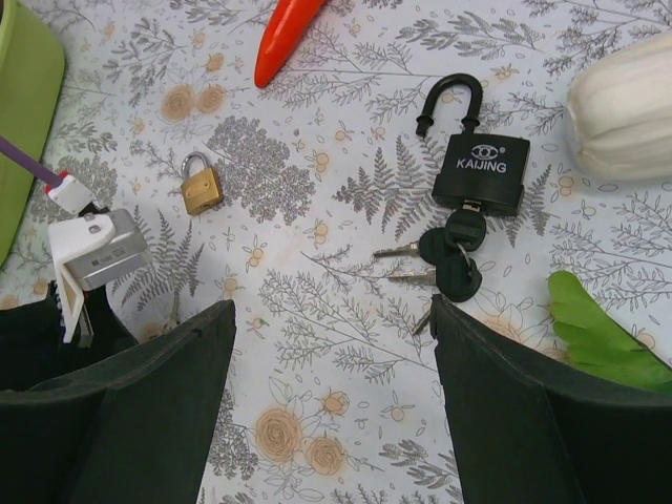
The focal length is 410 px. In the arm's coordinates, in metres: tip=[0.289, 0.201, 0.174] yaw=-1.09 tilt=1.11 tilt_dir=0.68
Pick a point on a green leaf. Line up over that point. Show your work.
Green leaf: at (609, 340)
Spot straight below the gripper: (416, 324)
Error right in the picture ≈ 0.112 m
Error up in the picture ≈ -0.011 m
Picture right, in the arm's axes = (cos(yaw), sin(yaw)) = (cos(-1.09), sin(-1.09)) = (0.462, -0.887)
Picture up, in the arm's axes = (-sin(yaw), cos(yaw)) = (0.887, 0.462)
Move = error right * picture right + error up * picture up = 0.112 * (0.462, -0.887) + (-0.011) * (0.887, 0.462) = (0.042, -0.104) m
Goal = tip + move = (0.289, 0.201) + (0.042, -0.104) = (0.331, 0.097) m
Distance to move = sqrt(0.042^2 + (-0.104)^2) = 0.112 m
Lined up already (within 0.02 m)? 0.112 >= 0.02, so no
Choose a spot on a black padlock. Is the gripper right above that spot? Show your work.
Black padlock: at (480, 168)
Spot straight below the gripper: (416, 324)
Error right in the picture ≈ 0.050 m
Error up in the picture ≈ 0.099 m
Picture right, in the arm's axes = (cos(yaw), sin(yaw)) = (cos(-1.09), sin(-1.09)) = (0.462, -0.887)
Picture up, in the arm's axes = (-sin(yaw), cos(yaw)) = (0.887, 0.462)
Move = error right * picture right + error up * picture up = 0.050 * (0.462, -0.887) + 0.099 * (0.887, 0.462) = (0.111, 0.001) m
Goal = tip + move = (0.289, 0.201) + (0.111, 0.001) = (0.400, 0.202) m
Distance to move = sqrt(0.111^2 + 0.001^2) = 0.111 m
Lined up (within 0.02 m)? 0.111 >= 0.02, so no
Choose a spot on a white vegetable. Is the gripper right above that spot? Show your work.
White vegetable: at (630, 105)
Spot straight below the gripper: (416, 324)
Error right in the picture ≈ 0.124 m
Error up in the picture ≈ 0.104 m
Picture right, in the arm's axes = (cos(yaw), sin(yaw)) = (cos(-1.09), sin(-1.09)) = (0.462, -0.887)
Picture up, in the arm's axes = (-sin(yaw), cos(yaw)) = (0.887, 0.462)
Move = error right * picture right + error up * picture up = 0.124 * (0.462, -0.887) + 0.104 * (0.887, 0.462) = (0.150, -0.062) m
Goal = tip + move = (0.289, 0.201) + (0.150, -0.062) = (0.439, 0.139) m
Distance to move = sqrt(0.150^2 + (-0.062)^2) = 0.162 m
Lined up (within 0.02 m)? 0.162 >= 0.02, so no
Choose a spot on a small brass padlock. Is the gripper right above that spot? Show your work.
Small brass padlock: at (200, 187)
Spot straight below the gripper: (416, 324)
Error right in the picture ≈ -0.188 m
Error up in the picture ≈ 0.123 m
Picture right, in the arm's axes = (cos(yaw), sin(yaw)) = (cos(-1.09), sin(-1.09)) = (0.462, -0.887)
Picture up, in the arm's axes = (-sin(yaw), cos(yaw)) = (0.887, 0.462)
Move = error right * picture right + error up * picture up = -0.188 * (0.462, -0.887) + 0.123 * (0.887, 0.462) = (0.022, 0.224) m
Goal = tip + move = (0.289, 0.201) + (0.022, 0.224) = (0.311, 0.425) m
Distance to move = sqrt(0.022^2 + 0.224^2) = 0.225 m
Lined up (within 0.02 m)? 0.225 >= 0.02, so no
